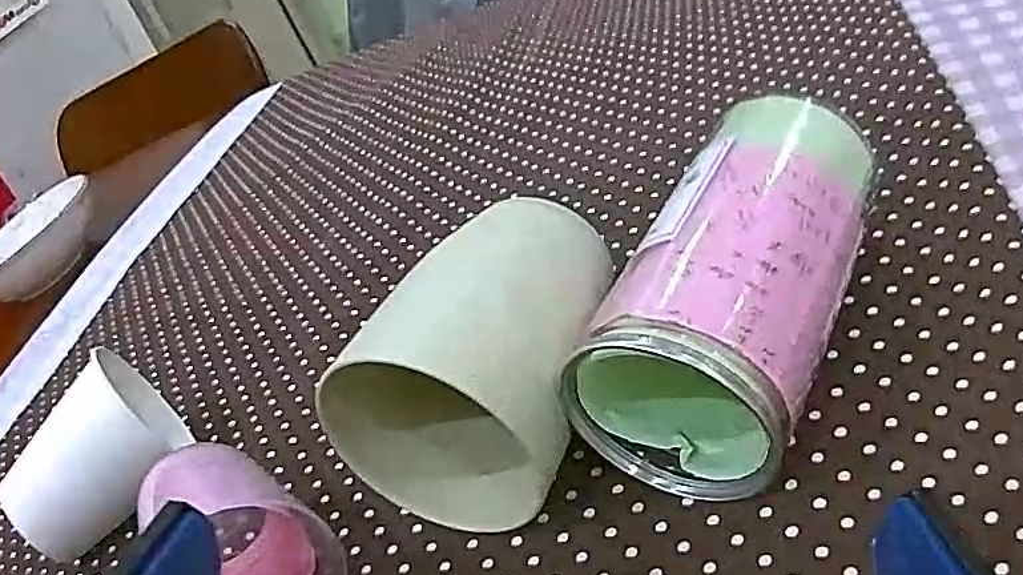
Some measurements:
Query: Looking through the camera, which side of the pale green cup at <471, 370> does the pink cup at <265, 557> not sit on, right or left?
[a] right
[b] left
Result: [a] right
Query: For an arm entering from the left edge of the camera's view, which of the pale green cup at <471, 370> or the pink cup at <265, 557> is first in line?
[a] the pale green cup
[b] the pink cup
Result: [b] the pink cup
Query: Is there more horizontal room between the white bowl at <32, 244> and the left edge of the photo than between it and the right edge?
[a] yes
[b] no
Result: [b] no
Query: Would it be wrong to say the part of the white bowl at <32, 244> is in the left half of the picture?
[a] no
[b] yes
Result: [a] no
